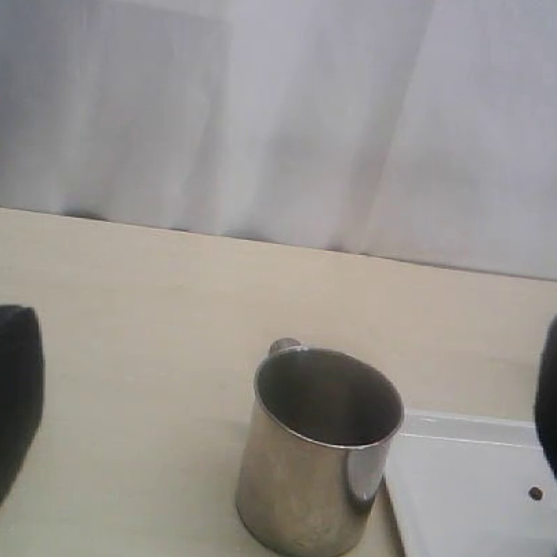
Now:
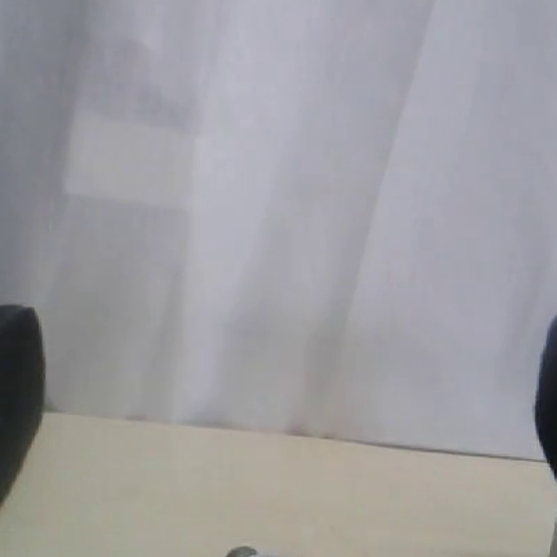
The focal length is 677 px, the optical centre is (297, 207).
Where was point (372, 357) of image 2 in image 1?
[415, 181]
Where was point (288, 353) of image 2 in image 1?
[329, 174]
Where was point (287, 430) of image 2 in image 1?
[327, 246]
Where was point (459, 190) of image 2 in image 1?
[523, 3]
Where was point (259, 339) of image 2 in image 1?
[300, 159]
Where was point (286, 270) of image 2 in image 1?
[329, 88]
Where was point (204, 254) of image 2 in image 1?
[245, 68]
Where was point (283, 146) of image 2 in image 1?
out of view
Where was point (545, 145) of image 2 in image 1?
out of view
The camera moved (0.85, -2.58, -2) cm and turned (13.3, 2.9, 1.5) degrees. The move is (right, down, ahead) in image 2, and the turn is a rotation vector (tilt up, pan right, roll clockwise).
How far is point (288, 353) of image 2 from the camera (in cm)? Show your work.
Match in image 1: (329, 174)
Lens distortion: small
Corrected for the turn = (329, 174) rotated by (-13.3, -2.9, -1.5) degrees = (296, 332)
Parallax in y = 332 - 353 = -21 px
Pixels from centre = 332 - 207 = 125 px
Depth = (focal length * move down - pixels from centre * move ahead) / parallax = (677 * (-2.58) - 125 * (-2)) / (-21) = (-1746.66 - (-250)) / (-21) = -1496.66 / (-21) = 71.3 cm
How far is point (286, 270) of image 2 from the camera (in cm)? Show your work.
Match in image 1: (329, 88)
Lens distortion: small
Corrected for the turn = (329, 88) rotated by (-13.3, -2.9, -1.5) degrees = (293, 246)
Parallax in y = 246 - 270 = -24 px
Pixels from centre = 246 - 207 = 39 px
Depth = (focal length * move down - pixels from centre * move ahead) / parallax = (677 * (-2.58) - 39 * (-2)) / (-24) = (-1746.66 - (-78)) / (-24) = -1668.66 / (-24) = 69.5 cm
